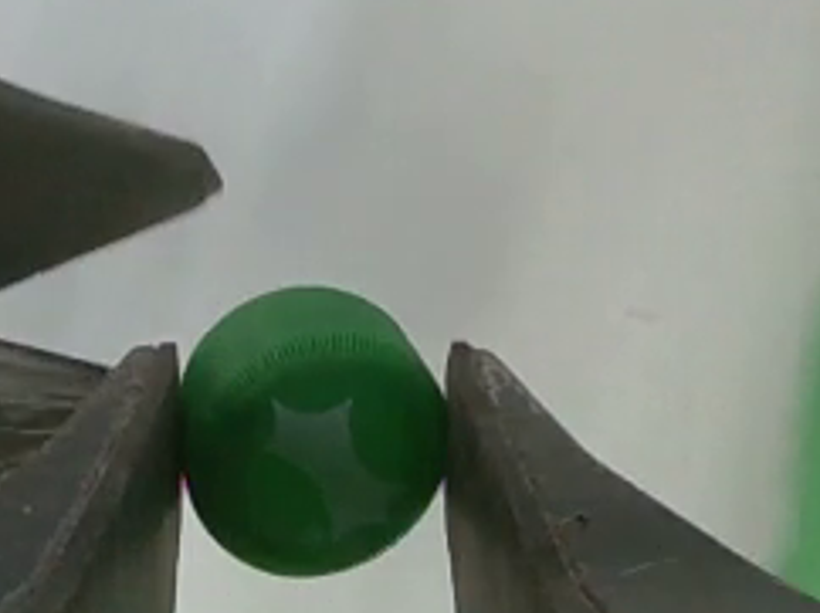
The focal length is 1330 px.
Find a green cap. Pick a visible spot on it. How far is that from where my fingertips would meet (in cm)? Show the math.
Where the fingertips would meet: at (316, 382), depth ≈ 14.9 cm
Green cap: at (316, 411), depth ≈ 13.7 cm
Forward = object depth − fingertip depth = 13.7 − 14.9 = -1.2 cm
Right of the fingertips ≈ 0.0 cm
Down from the fingertips ≈ 0.2 cm
Straight-line distance = √(forward² + right² + down²) = √((-1.2)² + 0.0² + 0.2²) = 1.2 cm
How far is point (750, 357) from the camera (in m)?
0.404
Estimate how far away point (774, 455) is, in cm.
38.9
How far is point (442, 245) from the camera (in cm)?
50.6
